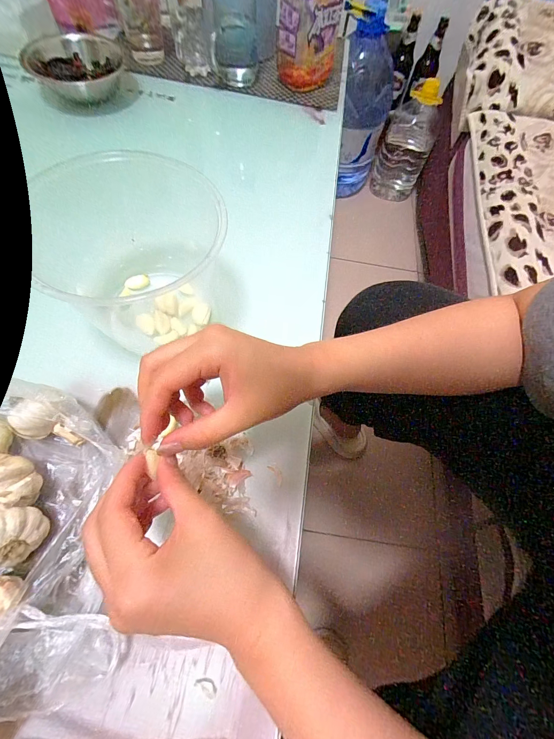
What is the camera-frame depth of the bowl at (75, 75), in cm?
53.2
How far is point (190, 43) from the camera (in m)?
0.527
